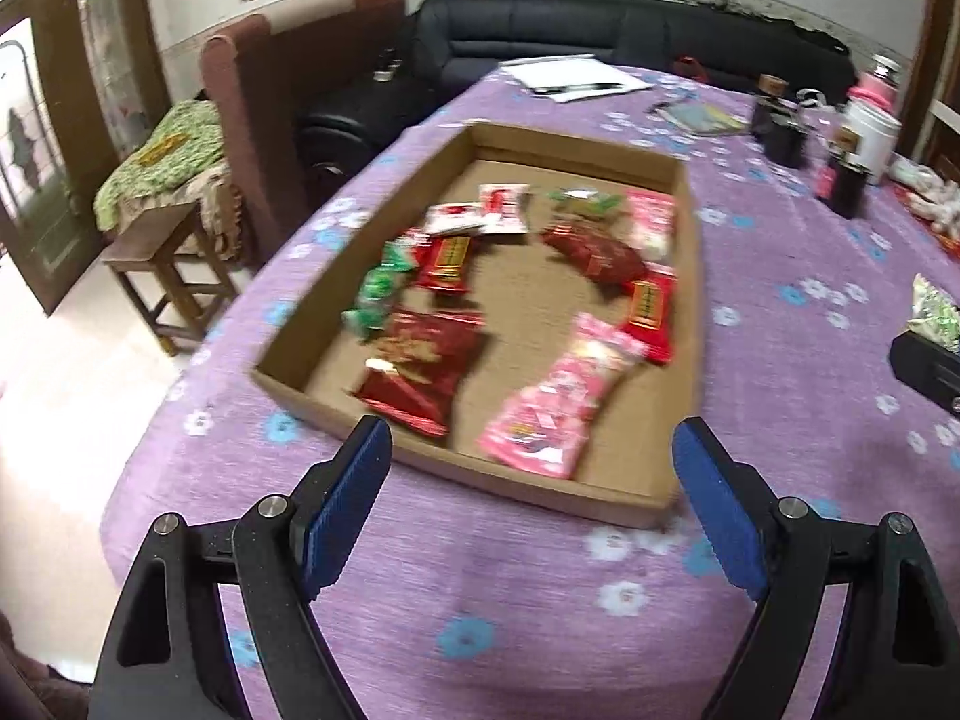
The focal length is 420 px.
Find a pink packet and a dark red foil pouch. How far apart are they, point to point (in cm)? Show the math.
Pink packet: at (652, 210), depth ≈ 30.5 cm
Dark red foil pouch: at (599, 256), depth ≈ 24.4 cm
Gap in the image plane ≈ 6.9 cm
Depth gap = 30.5 − 24.4 = 6.1 cm
Straight-line distance = √(gap in the image plane² + depth gap²) = √(6.9² + 6.1²) = 9.2 cm
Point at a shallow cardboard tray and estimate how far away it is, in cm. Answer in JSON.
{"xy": [528, 293], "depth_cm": 26.0}
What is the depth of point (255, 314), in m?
0.24
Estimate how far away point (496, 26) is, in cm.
126.8
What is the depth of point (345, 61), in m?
1.20
